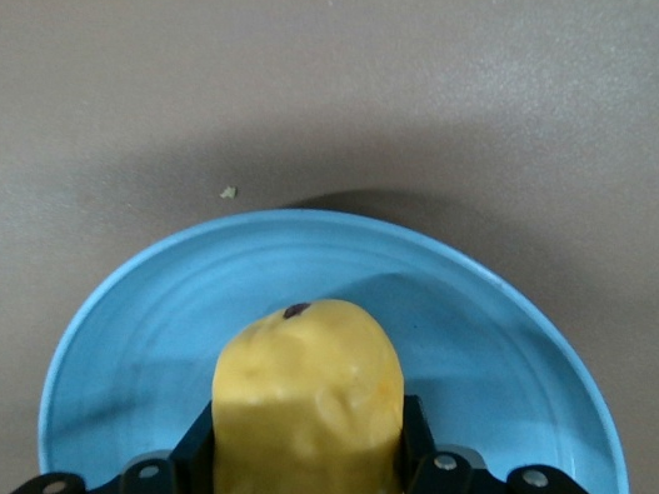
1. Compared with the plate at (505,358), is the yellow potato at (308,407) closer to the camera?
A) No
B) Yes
B)
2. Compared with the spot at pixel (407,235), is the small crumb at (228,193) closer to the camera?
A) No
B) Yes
A)
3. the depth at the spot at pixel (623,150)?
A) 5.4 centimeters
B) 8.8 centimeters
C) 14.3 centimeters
C)
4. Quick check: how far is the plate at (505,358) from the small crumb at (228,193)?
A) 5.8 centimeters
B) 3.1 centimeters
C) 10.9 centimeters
C)
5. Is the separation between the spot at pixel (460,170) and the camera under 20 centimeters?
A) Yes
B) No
A)
